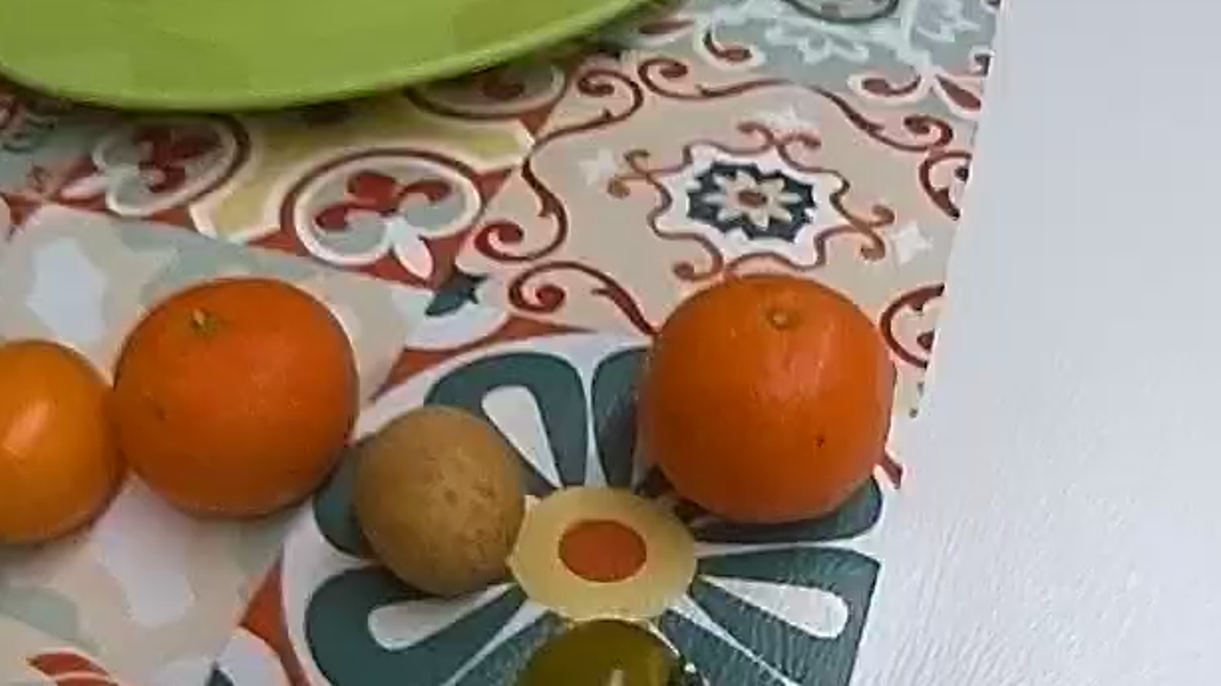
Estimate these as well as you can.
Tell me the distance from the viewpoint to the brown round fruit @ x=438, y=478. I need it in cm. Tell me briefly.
Roughly 17.6cm.
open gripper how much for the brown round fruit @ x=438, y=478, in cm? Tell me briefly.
Best guess: 2.6cm.
